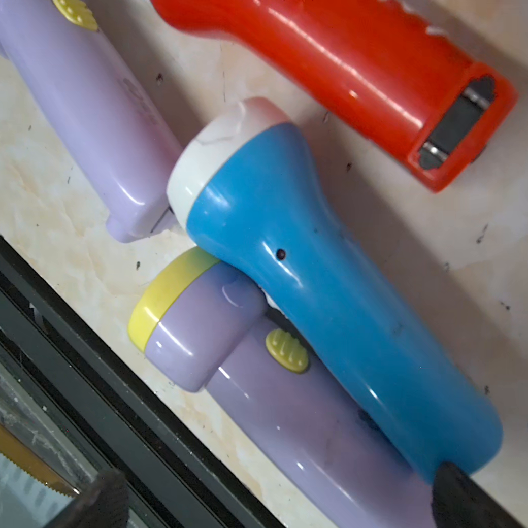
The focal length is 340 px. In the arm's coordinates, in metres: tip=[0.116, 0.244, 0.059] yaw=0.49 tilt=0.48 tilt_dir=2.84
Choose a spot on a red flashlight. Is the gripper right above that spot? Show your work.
Red flashlight: pixel (385, 70)
Where the gripper would land: (297, 456)
Error right in the image ≈ 0.023 m
Error up in the image ≈ 0.102 m
Image right, in the arm's axes = (cos(yaw), sin(yaw)) = (cos(0.49), sin(0.49)) = (0.882, 0.471)
Image up, in the arm's axes = (-sin(yaw), cos(yaw)) = (-0.471, 0.882)
Move = error right × image right + error up × image up = 0.023 × (0.882, 0.471) + 0.102 × (-0.471, 0.882) = (-0.028, 0.101) m
Target = tip + move = (0.116, 0.244) + (-0.028, 0.101) = (0.088, 0.345) m
Distance to move = √((-0.028)² + 0.101²) = 0.105 m
Lined up (within 0.02 m)? 0.105 ≥ 0.02, so no
